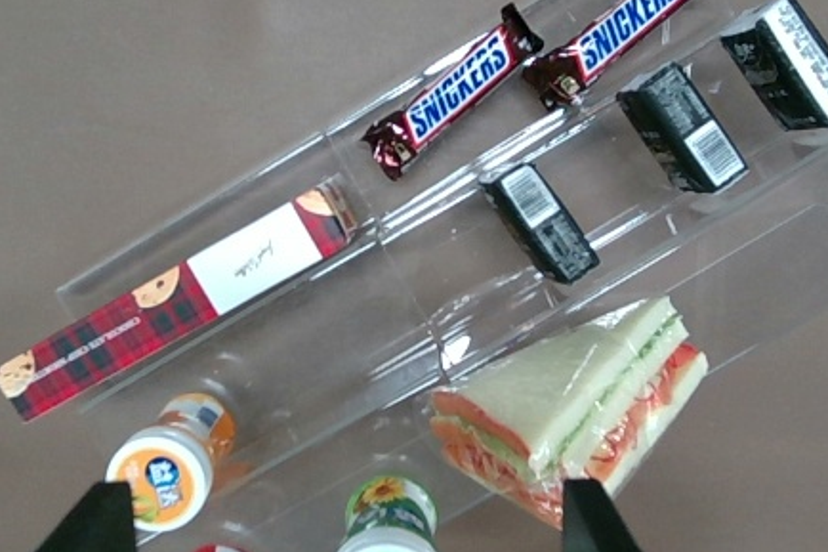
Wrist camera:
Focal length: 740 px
Operator: Where does the sandwich sit, left or right, with respect to the gripper?
Robot: It's right for the sandwich.
Operator: Tell me the distance from the viewpoint to the sandwich. Measure in cm.
Robot: Estimated at 32.3 centimeters.
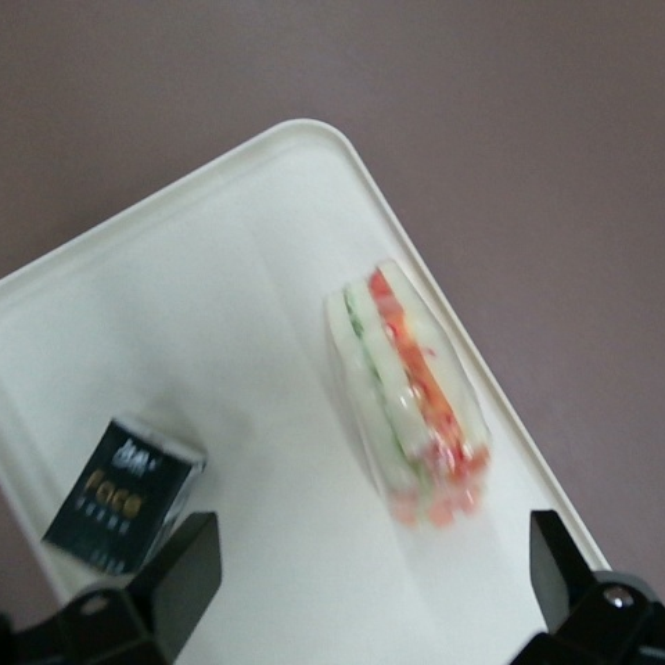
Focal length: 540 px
Operator: Where does the tray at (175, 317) sit, left or right, with respect to the gripper?
Robot: It's left for the tray.
Operator: Tell me the distance from the viewpoint to the tray. Measure in cm.
Robot: Estimated at 31.3 centimeters.
